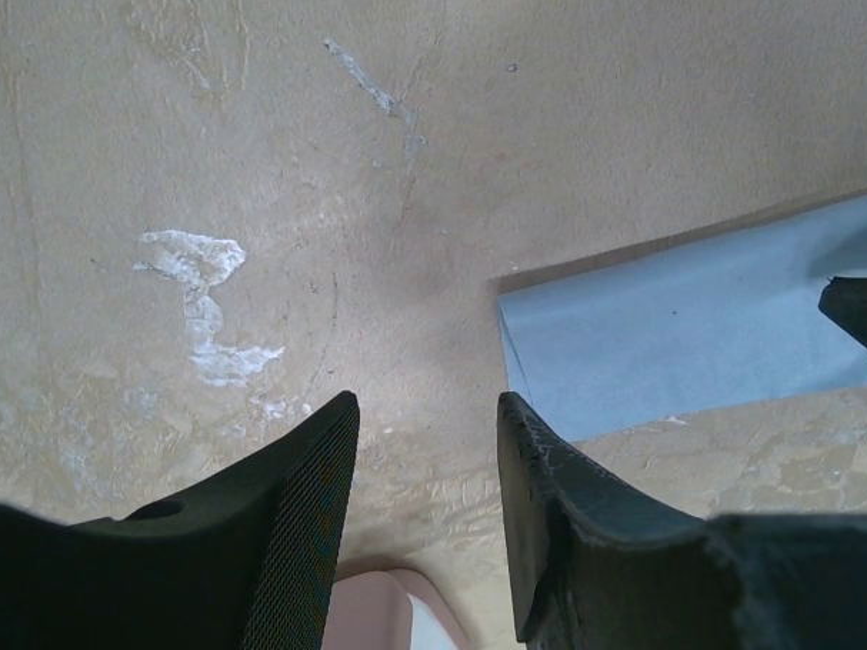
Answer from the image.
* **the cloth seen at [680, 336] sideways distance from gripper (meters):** right 0.09
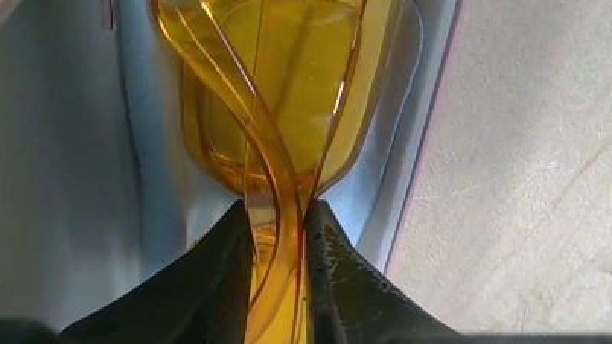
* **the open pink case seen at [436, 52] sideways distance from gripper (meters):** right 0.04
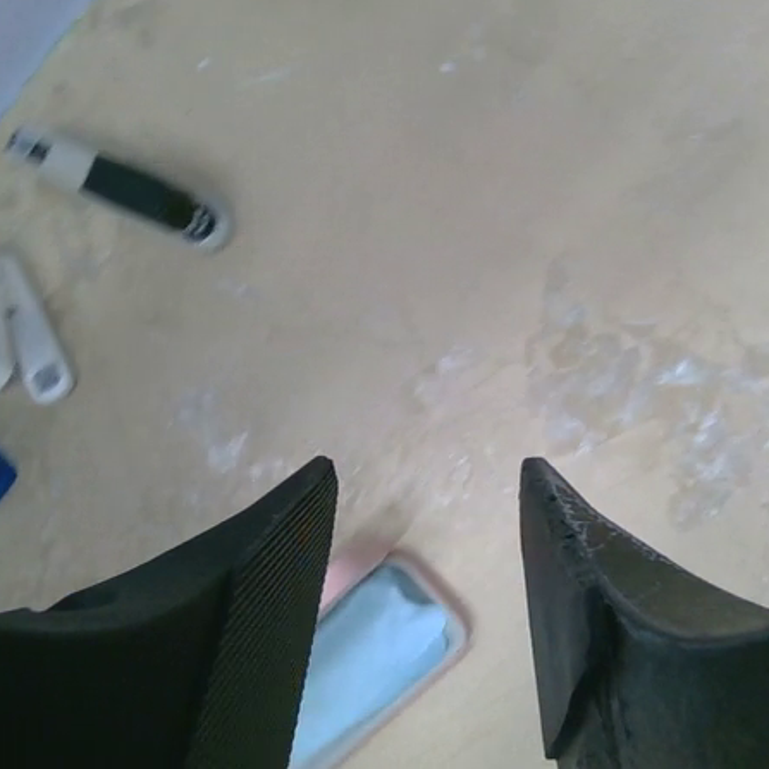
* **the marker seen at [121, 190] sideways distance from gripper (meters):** left 0.19
